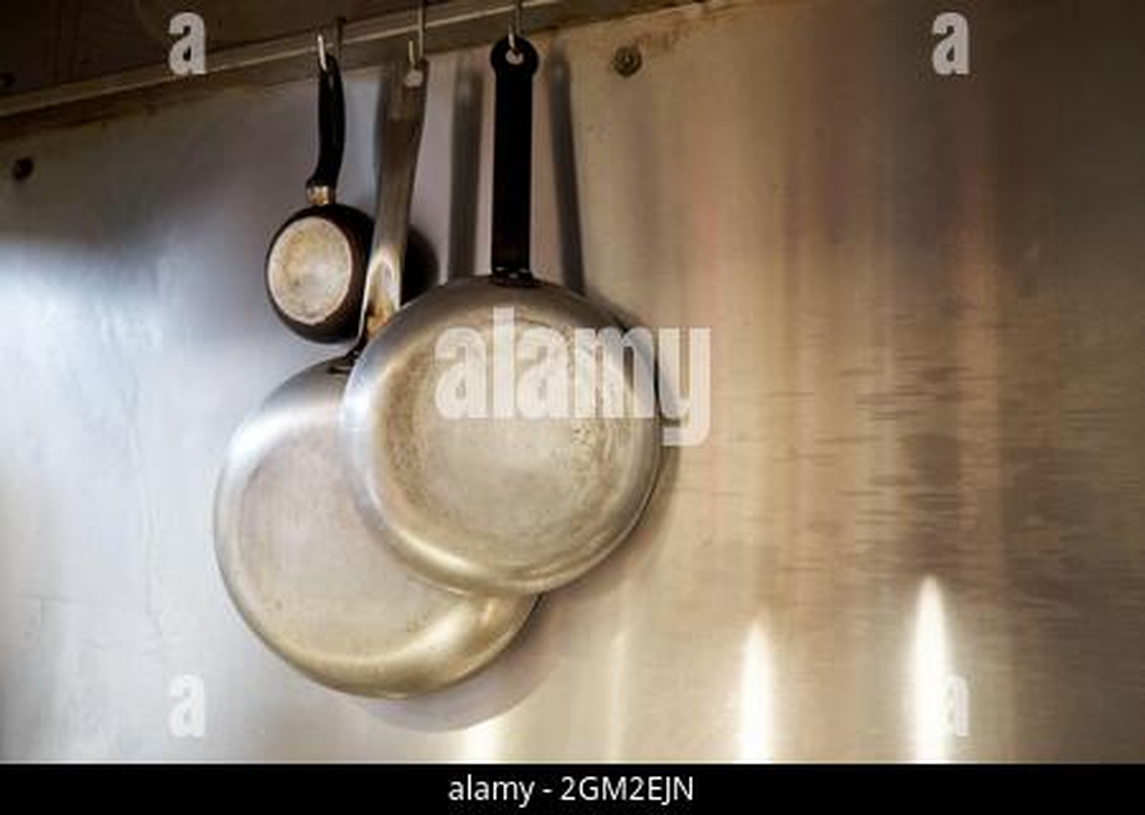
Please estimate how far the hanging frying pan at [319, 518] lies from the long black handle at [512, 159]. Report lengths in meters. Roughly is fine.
~0.32 m.
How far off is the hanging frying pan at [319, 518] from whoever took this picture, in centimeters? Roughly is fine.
~135 cm.
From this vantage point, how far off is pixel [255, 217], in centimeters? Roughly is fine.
~151 cm.
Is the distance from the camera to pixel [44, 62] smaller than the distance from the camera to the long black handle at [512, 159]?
No.
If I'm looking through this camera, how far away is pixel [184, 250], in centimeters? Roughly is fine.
~154 cm.
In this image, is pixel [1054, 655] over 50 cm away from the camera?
Yes.
